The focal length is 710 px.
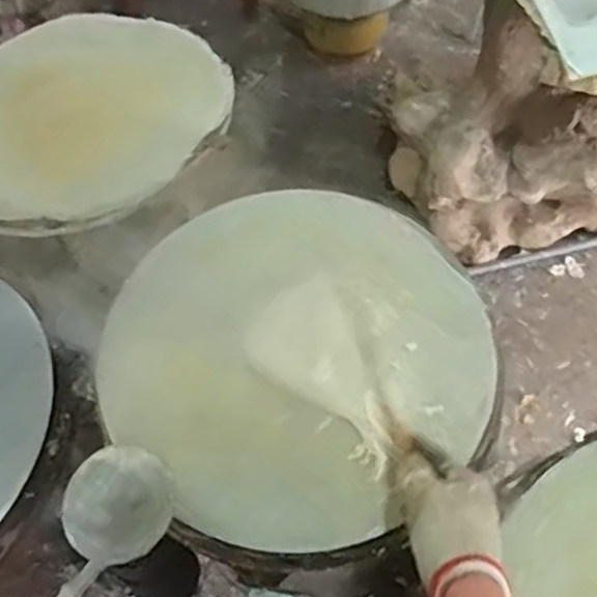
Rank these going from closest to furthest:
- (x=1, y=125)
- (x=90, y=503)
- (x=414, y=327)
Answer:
(x=90, y=503)
(x=414, y=327)
(x=1, y=125)

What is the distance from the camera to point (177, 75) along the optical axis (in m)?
0.916

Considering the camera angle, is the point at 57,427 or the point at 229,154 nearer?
the point at 57,427

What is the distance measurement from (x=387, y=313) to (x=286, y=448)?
171mm

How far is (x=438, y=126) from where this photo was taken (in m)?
1.590

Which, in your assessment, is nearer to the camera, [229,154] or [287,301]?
[287,301]

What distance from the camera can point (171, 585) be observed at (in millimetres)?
1037

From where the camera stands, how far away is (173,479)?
65.4 cm

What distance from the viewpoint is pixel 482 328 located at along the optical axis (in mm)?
726

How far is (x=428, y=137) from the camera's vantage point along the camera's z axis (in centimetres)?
161.3

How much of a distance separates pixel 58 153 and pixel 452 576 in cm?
66.4

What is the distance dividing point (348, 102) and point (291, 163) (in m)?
0.376

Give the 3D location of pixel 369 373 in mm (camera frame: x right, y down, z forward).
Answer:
(69, 72, 687)

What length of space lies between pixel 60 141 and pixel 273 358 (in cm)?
41.1

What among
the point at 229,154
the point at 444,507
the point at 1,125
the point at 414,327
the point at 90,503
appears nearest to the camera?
the point at 444,507

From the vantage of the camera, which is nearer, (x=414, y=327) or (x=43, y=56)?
(x=414, y=327)

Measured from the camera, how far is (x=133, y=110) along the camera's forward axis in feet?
2.920

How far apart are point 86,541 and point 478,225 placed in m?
1.326

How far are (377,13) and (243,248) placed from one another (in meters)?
1.496

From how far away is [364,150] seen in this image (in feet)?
6.490

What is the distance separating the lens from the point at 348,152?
1.965 meters

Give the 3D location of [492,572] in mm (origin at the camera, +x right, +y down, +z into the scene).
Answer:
(133, 187, 490)

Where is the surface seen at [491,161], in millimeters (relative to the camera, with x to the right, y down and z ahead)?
(423, -302, 1526)
